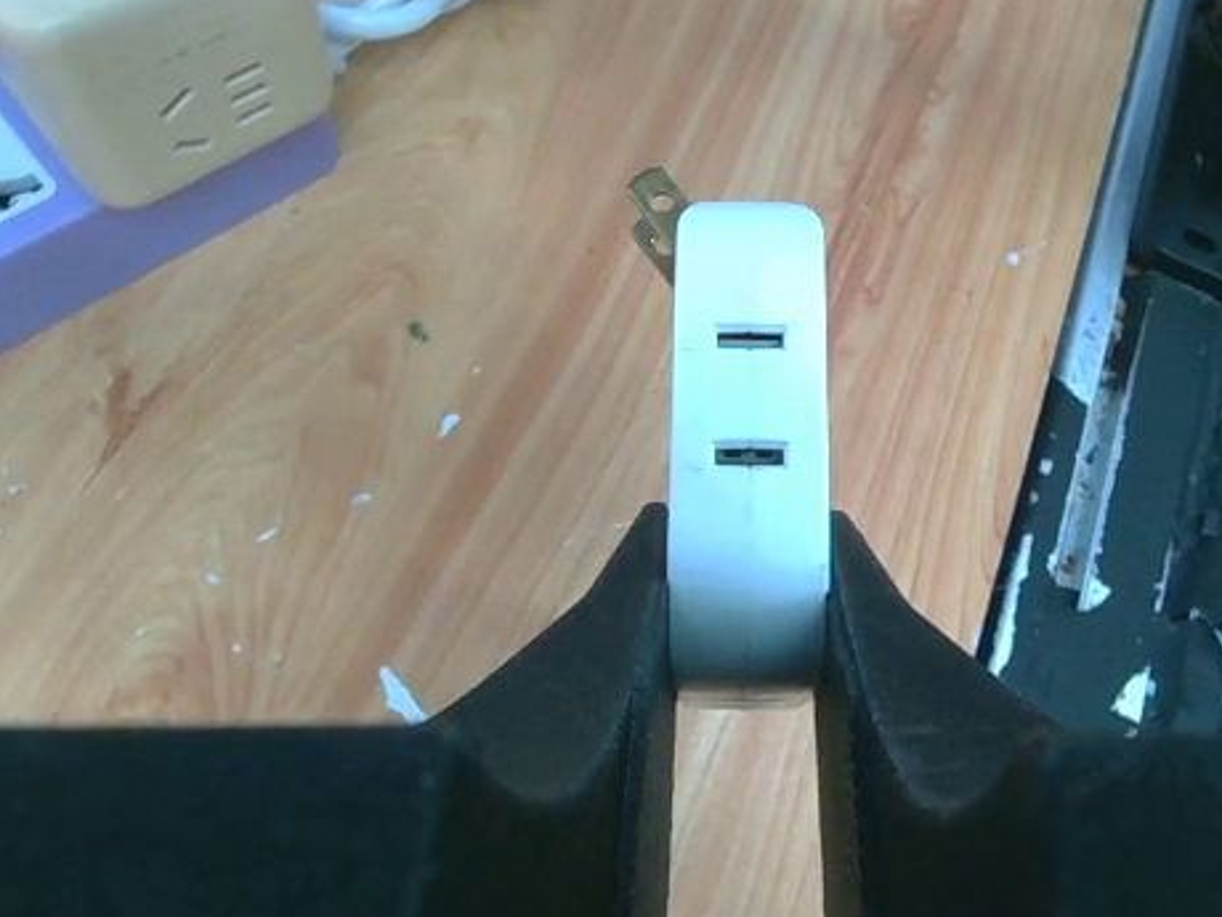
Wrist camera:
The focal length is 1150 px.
Measured across, the white plug @ (x=753, y=516) comes to 1.6 centimeters.
The distance between the camera and the white plug @ (x=753, y=516) comes out to 11.5 centimeters.
End to end, the white plug @ (x=753, y=516) spans about 5.2 centimeters.
